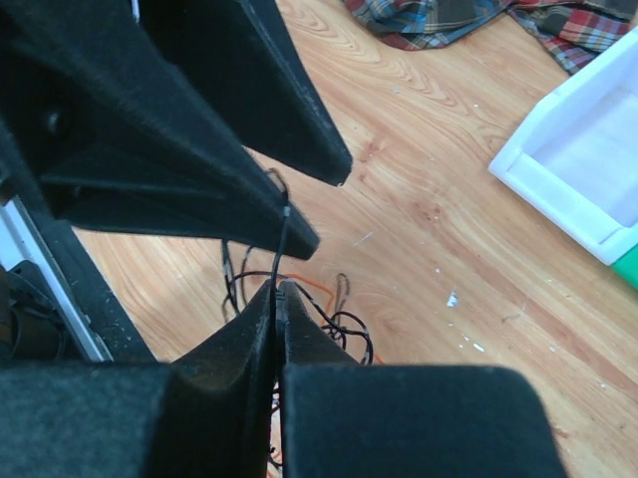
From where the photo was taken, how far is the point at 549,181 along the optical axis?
34.9cm

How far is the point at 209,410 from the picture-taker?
4.6 cm

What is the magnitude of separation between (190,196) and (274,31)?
0.167ft

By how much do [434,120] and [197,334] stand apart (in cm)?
31.1

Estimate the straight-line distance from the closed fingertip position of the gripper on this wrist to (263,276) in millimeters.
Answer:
250

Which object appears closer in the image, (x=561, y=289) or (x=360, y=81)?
(x=561, y=289)

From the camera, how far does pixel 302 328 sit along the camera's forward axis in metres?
0.100

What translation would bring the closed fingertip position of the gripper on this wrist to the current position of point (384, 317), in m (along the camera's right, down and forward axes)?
(0.068, 0.047, 0.217)

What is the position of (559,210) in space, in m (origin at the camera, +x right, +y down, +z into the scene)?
(0.190, -0.023, 0.348)

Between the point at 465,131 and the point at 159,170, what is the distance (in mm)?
378

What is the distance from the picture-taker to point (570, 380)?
1.080 ft

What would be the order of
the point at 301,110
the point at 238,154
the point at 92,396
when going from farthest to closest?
the point at 301,110 > the point at 238,154 > the point at 92,396

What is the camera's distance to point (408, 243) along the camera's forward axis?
39.0 cm

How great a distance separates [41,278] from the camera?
418 millimetres

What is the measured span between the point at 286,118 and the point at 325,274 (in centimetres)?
26.7

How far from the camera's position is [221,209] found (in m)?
0.126

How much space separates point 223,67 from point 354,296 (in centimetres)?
28.0

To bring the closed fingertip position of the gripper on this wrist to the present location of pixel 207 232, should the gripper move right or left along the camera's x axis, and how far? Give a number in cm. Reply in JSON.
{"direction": "left", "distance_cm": 2.1}

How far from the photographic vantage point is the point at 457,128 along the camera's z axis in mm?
432

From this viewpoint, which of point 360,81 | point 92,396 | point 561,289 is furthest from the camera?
point 360,81

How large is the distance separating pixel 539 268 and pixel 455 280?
0.070 metres

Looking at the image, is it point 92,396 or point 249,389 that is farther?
point 249,389

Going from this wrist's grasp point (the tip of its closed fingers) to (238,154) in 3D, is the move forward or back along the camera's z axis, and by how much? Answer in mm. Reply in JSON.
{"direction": "back", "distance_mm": 42}

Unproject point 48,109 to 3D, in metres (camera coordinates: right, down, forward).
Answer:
(-0.062, -0.030, 0.094)

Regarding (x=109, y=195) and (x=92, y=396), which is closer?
(x=92, y=396)

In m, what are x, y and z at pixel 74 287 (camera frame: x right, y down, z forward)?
(-0.249, 0.049, 0.421)

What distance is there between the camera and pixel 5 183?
10.9cm
